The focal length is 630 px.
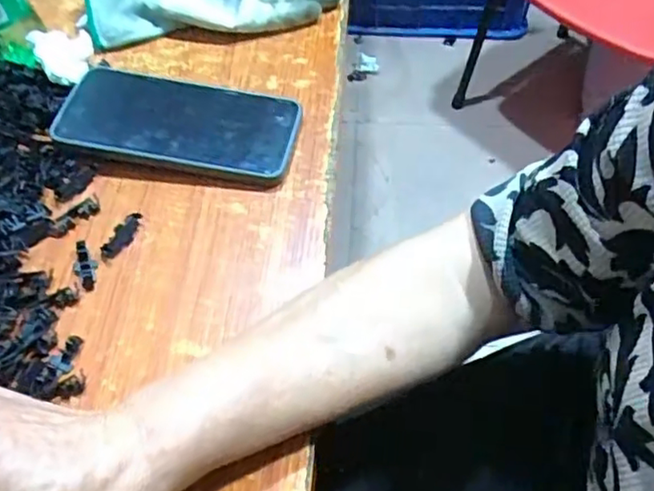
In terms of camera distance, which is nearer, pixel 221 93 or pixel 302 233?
pixel 302 233

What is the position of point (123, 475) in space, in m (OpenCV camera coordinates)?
(-0.086, 0.097, 0.268)

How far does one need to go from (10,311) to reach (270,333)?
16.4 cm

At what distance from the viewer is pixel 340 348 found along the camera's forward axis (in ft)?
1.04

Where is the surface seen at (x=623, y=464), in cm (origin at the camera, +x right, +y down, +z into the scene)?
(13.2, 9.8, 28.1)

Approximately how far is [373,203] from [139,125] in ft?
2.49

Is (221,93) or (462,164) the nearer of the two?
(221,93)

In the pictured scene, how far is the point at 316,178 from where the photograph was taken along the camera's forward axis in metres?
0.44

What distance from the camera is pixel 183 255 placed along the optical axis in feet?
1.32

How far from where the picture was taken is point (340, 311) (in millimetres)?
330

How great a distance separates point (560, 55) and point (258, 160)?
1.28 meters

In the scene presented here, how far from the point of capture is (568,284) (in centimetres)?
31.0

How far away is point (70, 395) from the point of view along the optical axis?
0.35 meters

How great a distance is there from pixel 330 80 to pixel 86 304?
0.25 m

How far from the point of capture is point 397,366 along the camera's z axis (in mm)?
325

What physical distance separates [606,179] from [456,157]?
1022mm

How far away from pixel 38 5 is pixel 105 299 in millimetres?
341

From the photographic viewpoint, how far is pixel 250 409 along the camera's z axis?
297mm

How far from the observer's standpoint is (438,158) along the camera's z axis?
4.169ft

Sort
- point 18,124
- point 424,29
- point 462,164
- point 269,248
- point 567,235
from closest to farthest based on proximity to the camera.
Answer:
point 567,235, point 269,248, point 18,124, point 462,164, point 424,29

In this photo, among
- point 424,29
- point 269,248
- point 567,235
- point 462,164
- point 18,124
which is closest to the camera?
point 567,235

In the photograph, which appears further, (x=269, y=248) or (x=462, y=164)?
(x=462, y=164)

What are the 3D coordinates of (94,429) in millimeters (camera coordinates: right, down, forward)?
(-102, 81, 279)
